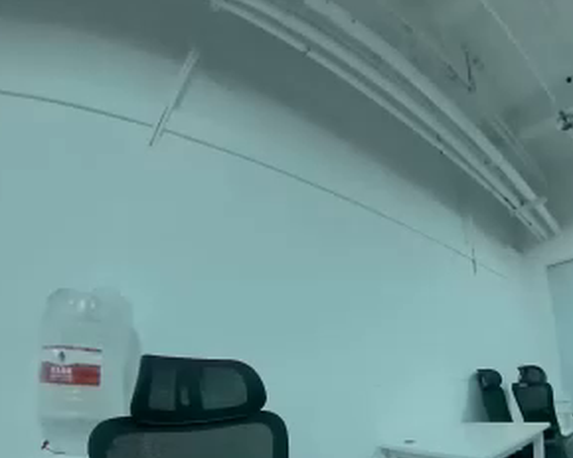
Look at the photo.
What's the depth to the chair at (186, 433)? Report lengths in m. around 0.63 m
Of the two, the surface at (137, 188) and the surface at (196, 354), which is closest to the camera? the surface at (196, 354)
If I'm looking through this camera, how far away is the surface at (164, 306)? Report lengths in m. around 1.17 m
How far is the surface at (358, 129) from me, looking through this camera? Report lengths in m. around 2.26 m
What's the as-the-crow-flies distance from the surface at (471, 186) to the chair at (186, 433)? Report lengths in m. around 3.42 m
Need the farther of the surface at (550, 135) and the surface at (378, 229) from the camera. the surface at (550, 135)
